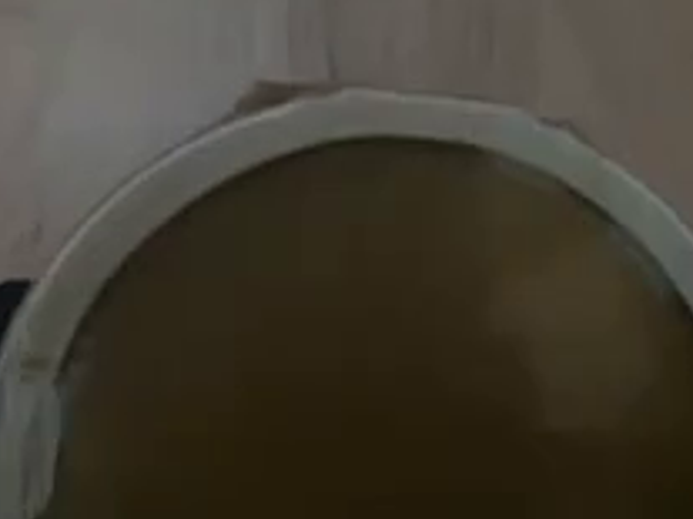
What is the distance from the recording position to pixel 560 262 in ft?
0.276

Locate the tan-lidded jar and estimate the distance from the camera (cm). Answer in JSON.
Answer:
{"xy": [386, 416], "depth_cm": 8.3}

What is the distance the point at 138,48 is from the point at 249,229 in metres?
0.116

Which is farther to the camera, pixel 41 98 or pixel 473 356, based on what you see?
pixel 41 98

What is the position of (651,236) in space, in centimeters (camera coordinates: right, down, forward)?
(2.3, -0.2, 8.4)

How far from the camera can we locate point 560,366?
84 mm

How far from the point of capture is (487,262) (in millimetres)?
83

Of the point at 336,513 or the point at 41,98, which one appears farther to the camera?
the point at 41,98

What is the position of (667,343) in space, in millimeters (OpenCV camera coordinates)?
(24, 6, 85)

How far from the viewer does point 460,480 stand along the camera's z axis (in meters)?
0.084

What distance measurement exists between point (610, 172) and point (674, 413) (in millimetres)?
19

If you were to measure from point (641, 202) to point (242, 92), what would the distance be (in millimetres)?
117

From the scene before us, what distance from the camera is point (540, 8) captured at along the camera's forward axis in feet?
0.644

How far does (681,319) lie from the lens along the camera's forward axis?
8.5 centimetres

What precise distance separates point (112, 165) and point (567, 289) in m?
0.121

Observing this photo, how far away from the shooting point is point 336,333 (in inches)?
3.25

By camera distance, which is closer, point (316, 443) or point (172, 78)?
point (316, 443)

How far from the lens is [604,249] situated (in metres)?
0.085
